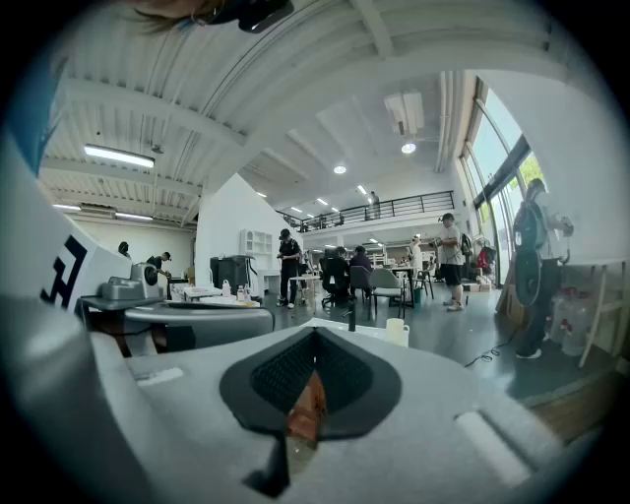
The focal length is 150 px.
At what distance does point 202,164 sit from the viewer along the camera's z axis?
188.3 centimetres

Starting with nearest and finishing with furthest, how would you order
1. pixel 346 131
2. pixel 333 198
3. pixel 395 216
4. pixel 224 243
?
pixel 224 243 < pixel 346 131 < pixel 395 216 < pixel 333 198

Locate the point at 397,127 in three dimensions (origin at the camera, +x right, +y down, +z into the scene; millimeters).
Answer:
(2529, -4032, 3522)

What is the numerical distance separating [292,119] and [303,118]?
0.12m

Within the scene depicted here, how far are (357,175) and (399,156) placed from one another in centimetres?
212.6

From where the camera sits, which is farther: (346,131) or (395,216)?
(395,216)

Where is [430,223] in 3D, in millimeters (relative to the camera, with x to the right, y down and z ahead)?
(4343, -1126, 4827)

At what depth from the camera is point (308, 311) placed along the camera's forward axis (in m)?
2.61

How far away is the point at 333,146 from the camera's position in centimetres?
519.8

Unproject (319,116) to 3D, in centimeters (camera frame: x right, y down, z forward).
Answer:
(3.7, -443.3, 376.2)

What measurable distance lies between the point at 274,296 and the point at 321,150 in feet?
19.25

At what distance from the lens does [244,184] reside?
12.820ft

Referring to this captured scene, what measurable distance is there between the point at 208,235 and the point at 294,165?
5320 millimetres

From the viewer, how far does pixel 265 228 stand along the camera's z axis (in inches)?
179.19

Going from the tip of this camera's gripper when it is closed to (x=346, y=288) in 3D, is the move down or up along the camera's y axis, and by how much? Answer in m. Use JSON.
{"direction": "down", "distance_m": 0.729}

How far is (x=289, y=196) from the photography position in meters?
7.96

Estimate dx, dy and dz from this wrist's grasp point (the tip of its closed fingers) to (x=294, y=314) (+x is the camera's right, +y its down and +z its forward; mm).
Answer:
(-405, 1029, 2348)

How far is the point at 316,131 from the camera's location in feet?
14.46

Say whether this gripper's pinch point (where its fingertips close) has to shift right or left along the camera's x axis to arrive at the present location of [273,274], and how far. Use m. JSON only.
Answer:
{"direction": "left", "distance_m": 1.374}

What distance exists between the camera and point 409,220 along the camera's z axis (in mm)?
5221

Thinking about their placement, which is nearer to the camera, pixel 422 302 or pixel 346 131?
pixel 422 302

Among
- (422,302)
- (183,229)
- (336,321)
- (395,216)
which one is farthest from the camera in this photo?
(395,216)

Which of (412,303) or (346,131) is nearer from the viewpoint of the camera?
(412,303)

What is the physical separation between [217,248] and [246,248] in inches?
32.02

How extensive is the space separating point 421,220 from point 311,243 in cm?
490.3

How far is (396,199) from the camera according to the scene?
565.0 cm

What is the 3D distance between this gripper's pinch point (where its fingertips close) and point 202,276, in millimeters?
3151
